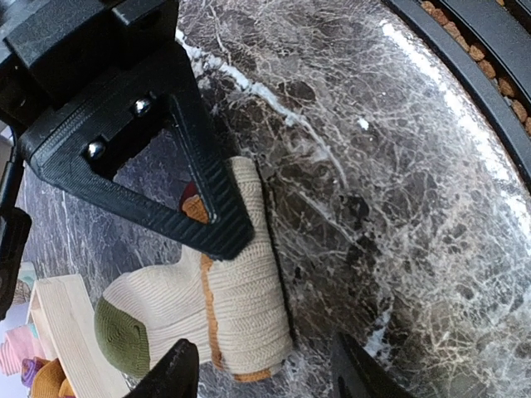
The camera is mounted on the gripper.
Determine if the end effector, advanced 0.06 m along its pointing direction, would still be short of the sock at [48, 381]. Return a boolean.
false
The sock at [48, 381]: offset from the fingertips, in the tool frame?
left by 0.191 m, then down by 0.130 m, then forward by 0.026 m
